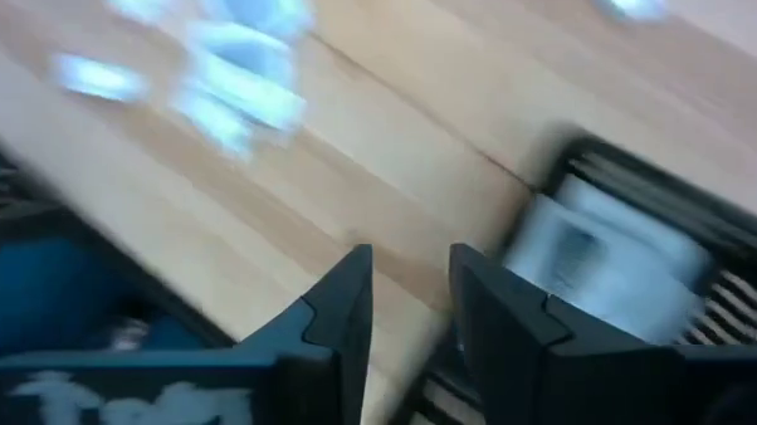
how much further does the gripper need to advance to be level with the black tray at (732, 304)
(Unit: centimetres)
5.3 cm.
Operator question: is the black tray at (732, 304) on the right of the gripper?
Yep.
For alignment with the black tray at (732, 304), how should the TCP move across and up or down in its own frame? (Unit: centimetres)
Right: 14.0 cm, then down: 4.9 cm.
